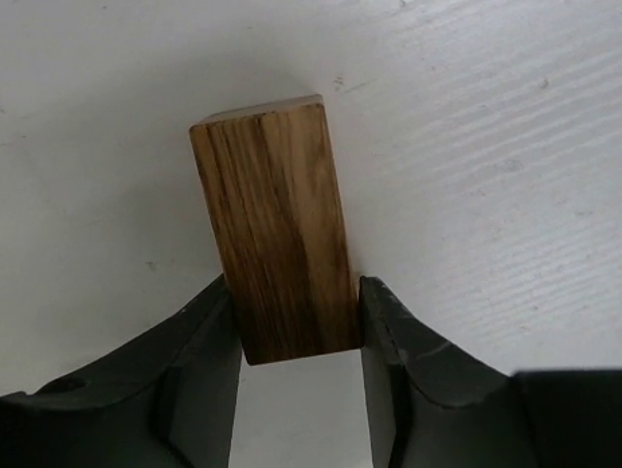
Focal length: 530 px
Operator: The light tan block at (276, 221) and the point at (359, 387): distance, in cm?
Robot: Estimated: 7.3 cm.
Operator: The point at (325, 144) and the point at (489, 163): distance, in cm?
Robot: Estimated: 5.1 cm.
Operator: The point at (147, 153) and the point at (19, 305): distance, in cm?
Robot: Estimated: 6.5 cm.
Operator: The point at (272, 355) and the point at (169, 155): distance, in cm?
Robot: Estimated: 6.0 cm.
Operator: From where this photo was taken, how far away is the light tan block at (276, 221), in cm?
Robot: The camera is 11.7 cm from the light tan block at (276, 221).
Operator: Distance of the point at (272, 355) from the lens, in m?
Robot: The point at (272, 355) sits about 0.130 m away.
